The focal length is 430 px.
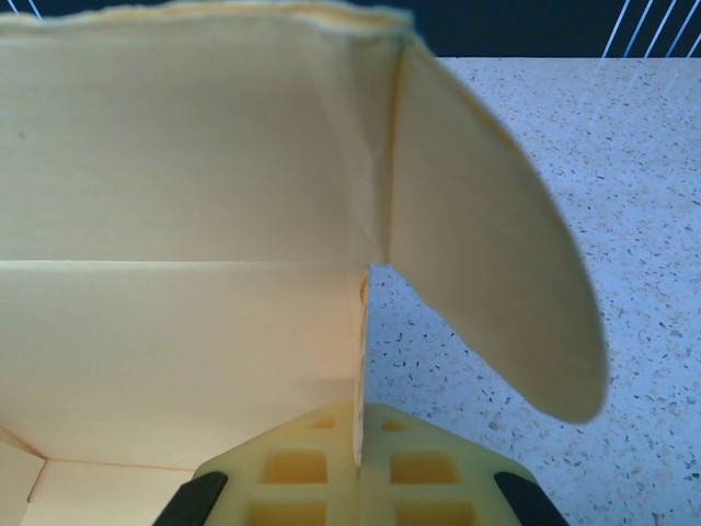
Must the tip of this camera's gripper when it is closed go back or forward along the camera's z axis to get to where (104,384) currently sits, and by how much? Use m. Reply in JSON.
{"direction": "forward", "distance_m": 0.037}

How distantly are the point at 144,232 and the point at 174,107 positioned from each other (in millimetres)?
30

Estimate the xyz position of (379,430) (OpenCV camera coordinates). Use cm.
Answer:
(0.5, 2.9, 7.7)

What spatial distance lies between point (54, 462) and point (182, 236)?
16.8 cm

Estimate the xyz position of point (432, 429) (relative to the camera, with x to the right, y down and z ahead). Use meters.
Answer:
(0.015, 0.029, 0.078)

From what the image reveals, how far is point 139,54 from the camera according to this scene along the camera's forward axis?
56 mm

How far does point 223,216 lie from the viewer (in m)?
0.08

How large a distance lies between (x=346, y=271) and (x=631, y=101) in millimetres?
367

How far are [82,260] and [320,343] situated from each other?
55mm

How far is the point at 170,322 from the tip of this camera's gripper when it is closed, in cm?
5.1

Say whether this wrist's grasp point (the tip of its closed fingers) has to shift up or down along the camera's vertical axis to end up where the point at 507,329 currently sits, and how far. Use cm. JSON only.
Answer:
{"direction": "up", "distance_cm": 2.5}

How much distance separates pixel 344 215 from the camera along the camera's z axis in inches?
2.86

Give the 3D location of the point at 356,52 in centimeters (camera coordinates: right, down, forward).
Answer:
(0.1, -2.7, 5.3)

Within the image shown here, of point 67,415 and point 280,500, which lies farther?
point 67,415

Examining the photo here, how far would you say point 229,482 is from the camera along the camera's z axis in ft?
0.20

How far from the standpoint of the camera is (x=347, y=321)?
0.310 ft

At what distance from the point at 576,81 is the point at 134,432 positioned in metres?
0.40

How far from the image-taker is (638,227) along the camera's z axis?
0.26 metres

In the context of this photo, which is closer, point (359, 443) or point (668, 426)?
point (359, 443)

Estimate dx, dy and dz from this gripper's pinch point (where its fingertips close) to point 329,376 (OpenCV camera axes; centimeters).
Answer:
(-0.7, -0.6, 1.9)

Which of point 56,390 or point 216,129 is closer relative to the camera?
point 216,129

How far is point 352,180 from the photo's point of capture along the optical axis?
6.7cm

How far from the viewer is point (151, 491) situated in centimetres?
17.6

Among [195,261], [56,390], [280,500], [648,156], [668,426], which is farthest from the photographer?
[648,156]

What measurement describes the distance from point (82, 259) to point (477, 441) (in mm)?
168

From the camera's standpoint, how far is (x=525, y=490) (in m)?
0.06

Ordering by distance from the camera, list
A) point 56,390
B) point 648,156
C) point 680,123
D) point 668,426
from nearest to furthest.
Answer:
point 56,390
point 668,426
point 648,156
point 680,123
